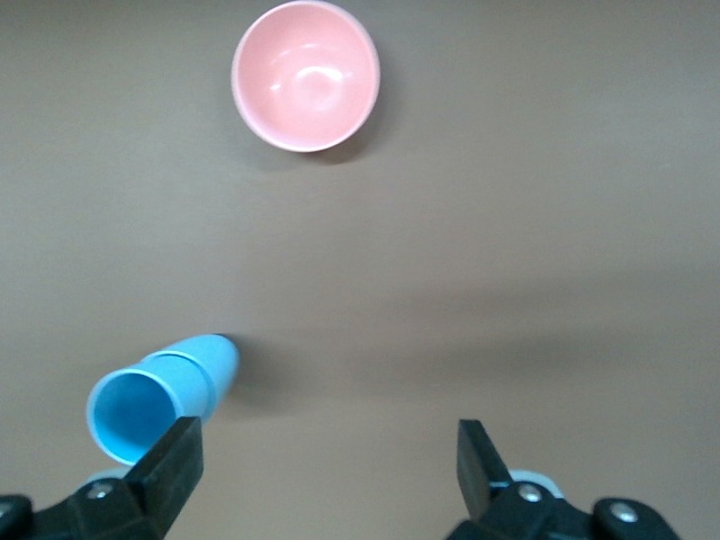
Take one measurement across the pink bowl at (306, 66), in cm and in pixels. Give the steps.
Physical span ≈ 13.8 cm
Edges: (232, 75), (379, 75)
Span in the image = 379 - 232 = 147 px
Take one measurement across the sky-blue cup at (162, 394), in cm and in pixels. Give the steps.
Physical span ≈ 16.1 cm
Edges: (93, 435), (236, 351)
Span in the image = √((236 - 93)² + (435 - 351)²) = 166 px
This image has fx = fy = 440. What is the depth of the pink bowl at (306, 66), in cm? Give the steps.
Distance from the camera = focal length × physical span / span in the image = 440 × 13.8 / 147 = 41.3 cm
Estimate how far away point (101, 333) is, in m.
0.499
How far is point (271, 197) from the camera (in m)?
0.472
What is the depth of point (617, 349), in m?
0.479
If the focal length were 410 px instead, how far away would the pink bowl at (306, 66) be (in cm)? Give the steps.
Distance from the camera = focal length × physical span / span in the image = 410 × 13.8 / 147 = 38.5 cm
